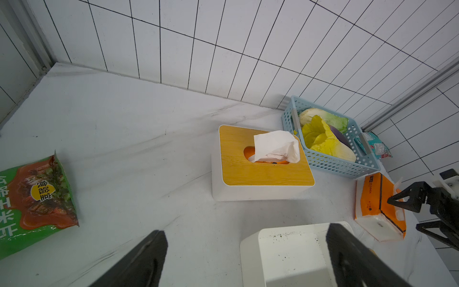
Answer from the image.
**Question:** fingertips to the tissue box at pixel (253, 174) under 0.1m? Answer yes or no.
**Answer:** no

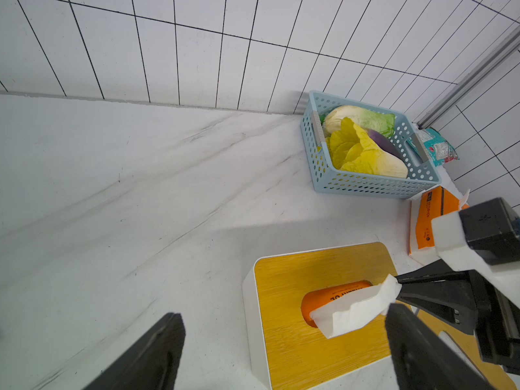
**Question:** fingertips to the slotted yellow wooden lid at pixel (304, 324) under 0.4m? Answer yes or no.
**Answer:** yes

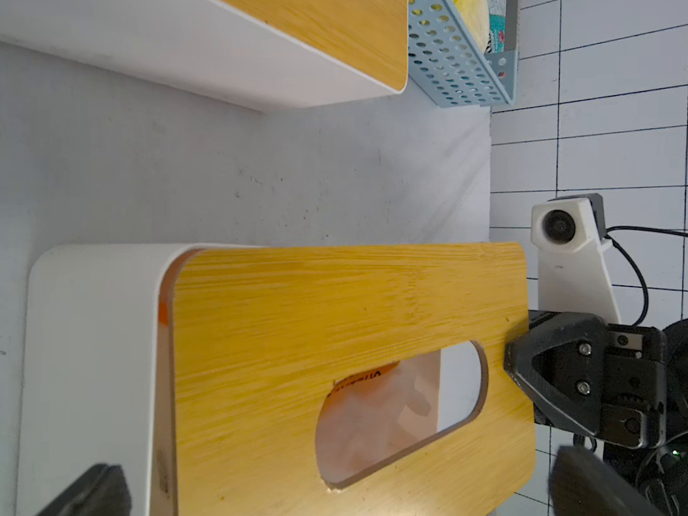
**Question:** fingertips to the lid at pixel (310, 380) under 0.022m? Answer yes or no.
**Answer:** no

